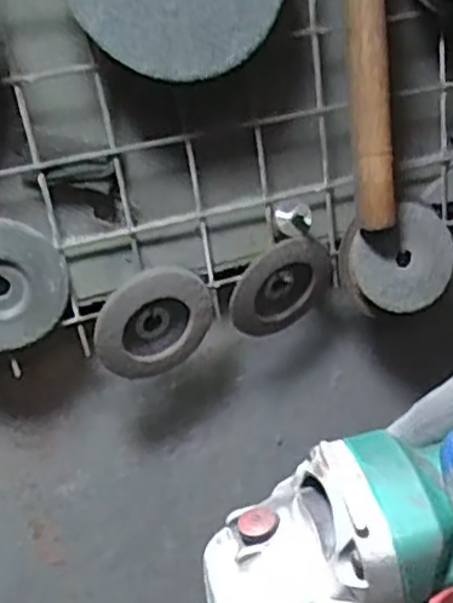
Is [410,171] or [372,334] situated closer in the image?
[410,171]

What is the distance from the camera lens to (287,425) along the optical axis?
28.72 inches

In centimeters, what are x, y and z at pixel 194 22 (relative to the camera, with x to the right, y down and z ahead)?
(-1.9, -17.2, 51.4)

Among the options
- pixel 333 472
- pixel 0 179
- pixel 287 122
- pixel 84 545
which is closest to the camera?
pixel 333 472

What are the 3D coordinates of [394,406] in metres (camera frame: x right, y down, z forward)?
(0.169, 0.106, 0.745)

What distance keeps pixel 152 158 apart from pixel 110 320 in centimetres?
12.1

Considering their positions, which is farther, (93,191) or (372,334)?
(372,334)

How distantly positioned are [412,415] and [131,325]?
0.313 m

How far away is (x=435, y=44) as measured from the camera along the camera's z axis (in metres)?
0.615

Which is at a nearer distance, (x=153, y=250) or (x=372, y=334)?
(x=153, y=250)

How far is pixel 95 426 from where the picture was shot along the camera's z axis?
2.133 feet

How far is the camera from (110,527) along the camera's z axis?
676mm

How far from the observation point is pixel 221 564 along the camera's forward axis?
0.272 m

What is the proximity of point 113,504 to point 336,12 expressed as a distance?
43.8 centimetres

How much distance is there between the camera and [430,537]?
240 mm

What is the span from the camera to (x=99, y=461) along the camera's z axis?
26.02 inches

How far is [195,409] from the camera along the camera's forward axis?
2.222 feet

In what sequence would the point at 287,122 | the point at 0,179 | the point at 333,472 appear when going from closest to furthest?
1. the point at 333,472
2. the point at 0,179
3. the point at 287,122

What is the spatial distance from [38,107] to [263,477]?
398 mm

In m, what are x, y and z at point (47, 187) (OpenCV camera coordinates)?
(-0.122, -0.075, 0.545)

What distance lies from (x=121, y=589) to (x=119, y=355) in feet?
0.854

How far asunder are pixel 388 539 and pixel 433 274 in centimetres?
40.6

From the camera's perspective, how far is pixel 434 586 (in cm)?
24.3
